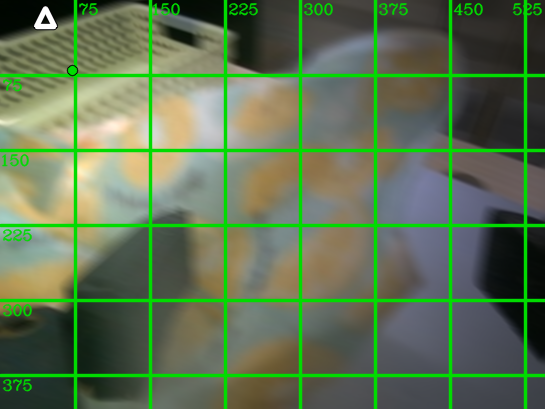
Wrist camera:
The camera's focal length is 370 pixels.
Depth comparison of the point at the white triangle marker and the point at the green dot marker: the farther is the point at the white triangle marker.
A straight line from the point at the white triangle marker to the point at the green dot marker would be 0.763 m long.
